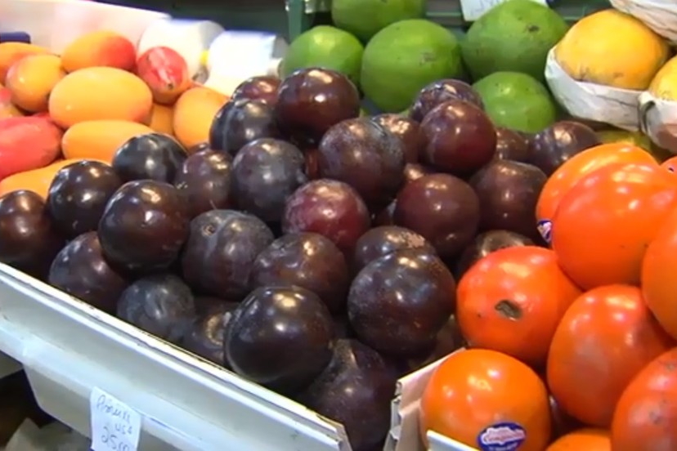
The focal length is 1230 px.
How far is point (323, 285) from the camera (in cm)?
74.0
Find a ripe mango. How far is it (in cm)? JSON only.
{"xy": [2, 151], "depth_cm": 104.4}
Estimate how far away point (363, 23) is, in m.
1.15
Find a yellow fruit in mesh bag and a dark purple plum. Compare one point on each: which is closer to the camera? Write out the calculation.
Yellow fruit in mesh bag: at (611, 51), depth ≈ 95.2 cm
Dark purple plum: at (280, 338), depth ≈ 70.3 cm
Depths: 70.3 < 95.2
Answer: dark purple plum
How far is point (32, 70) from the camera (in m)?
1.16
